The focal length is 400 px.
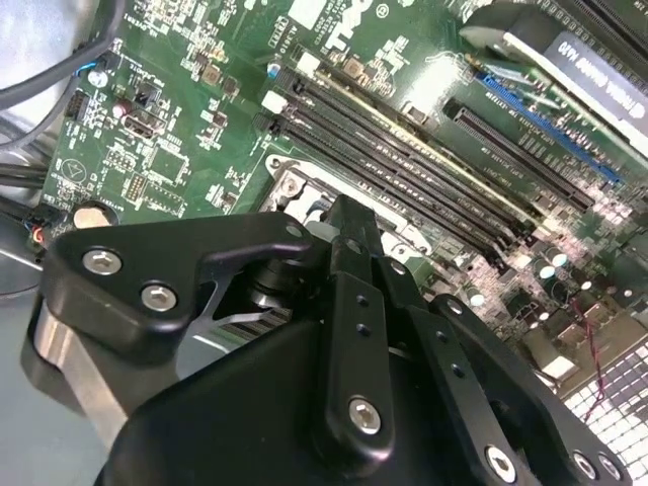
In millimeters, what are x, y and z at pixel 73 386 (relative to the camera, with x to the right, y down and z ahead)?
(-44, 26, 70)

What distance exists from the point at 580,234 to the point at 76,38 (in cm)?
28.0

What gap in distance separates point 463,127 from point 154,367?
0.167 metres

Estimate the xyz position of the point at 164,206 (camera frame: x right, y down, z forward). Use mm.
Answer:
(-85, -19, 215)

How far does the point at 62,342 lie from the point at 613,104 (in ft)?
0.510

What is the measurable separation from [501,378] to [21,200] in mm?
264

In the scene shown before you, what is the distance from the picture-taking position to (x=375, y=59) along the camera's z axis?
0.179m

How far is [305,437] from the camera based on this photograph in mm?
63

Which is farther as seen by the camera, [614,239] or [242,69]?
[614,239]

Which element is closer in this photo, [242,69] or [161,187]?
[242,69]

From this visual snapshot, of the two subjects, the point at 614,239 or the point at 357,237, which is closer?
the point at 357,237

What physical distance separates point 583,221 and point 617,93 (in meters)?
0.120

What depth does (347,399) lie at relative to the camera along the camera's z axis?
0.064 m

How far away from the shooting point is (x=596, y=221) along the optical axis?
0.721 ft

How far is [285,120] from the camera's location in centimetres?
18.6

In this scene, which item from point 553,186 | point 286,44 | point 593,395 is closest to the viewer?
point 286,44

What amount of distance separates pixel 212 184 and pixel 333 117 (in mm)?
72

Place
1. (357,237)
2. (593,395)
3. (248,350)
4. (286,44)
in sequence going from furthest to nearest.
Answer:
(593,395), (286,44), (357,237), (248,350)

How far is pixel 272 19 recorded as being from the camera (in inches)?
6.77

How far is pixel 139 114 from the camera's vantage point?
18.1cm

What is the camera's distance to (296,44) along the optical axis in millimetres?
176

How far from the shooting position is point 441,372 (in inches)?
3.13

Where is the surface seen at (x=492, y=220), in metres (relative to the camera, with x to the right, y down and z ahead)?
(0.093, -0.011, 0.217)
